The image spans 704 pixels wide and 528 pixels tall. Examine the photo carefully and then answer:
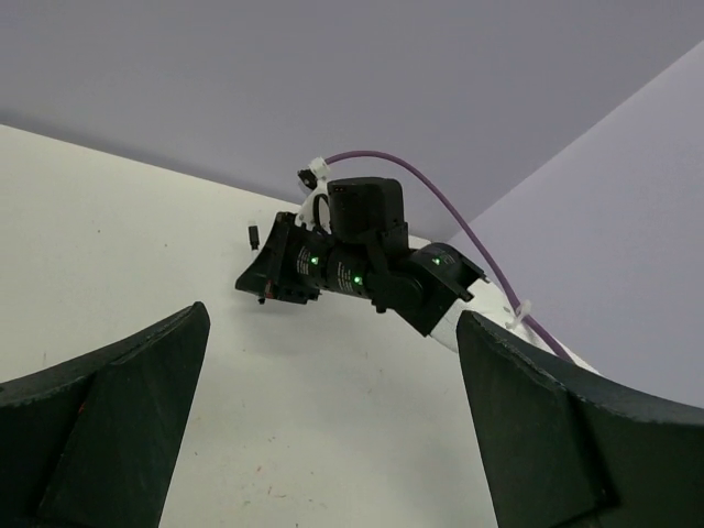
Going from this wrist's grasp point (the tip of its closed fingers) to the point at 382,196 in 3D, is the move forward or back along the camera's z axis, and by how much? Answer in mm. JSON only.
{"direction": "forward", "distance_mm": 245}

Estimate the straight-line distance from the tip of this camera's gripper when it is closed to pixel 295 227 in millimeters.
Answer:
342

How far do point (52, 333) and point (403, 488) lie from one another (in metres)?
0.494

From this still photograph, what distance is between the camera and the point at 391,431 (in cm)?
65.9

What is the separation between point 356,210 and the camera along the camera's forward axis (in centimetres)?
40.4

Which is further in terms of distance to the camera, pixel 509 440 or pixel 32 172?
pixel 32 172

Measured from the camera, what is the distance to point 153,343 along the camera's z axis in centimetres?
10.9

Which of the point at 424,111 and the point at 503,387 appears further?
the point at 424,111

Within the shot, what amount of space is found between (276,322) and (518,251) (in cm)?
55.3

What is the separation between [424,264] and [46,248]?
439 millimetres

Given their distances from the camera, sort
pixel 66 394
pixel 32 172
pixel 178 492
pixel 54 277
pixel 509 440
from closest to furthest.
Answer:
pixel 66 394
pixel 509 440
pixel 178 492
pixel 54 277
pixel 32 172

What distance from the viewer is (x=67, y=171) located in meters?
0.568

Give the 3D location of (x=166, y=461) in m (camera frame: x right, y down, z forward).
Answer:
(-0.051, 0.054, 0.117)

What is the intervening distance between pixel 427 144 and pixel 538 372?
28.44 inches

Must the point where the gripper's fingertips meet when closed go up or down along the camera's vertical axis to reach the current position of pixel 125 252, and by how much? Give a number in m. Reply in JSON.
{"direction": "up", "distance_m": 0.036}

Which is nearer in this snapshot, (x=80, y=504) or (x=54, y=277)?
(x=80, y=504)

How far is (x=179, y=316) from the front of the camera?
133 mm

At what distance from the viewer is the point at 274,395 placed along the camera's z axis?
22.67 inches

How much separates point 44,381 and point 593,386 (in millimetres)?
109

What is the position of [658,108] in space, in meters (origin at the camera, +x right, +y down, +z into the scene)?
(0.535, -0.275, 0.740)

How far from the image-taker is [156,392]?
0.365 ft

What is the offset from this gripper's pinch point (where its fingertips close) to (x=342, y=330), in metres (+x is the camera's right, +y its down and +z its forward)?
(-0.007, 0.087, 0.562)

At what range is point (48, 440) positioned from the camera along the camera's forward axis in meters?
0.072

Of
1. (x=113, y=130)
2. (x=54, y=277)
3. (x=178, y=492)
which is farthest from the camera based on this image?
(x=113, y=130)

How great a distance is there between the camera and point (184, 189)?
2.194ft

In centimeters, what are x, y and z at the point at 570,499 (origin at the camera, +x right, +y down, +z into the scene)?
(3.9, 4.1, 7.5)

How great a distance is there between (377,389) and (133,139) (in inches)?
20.69
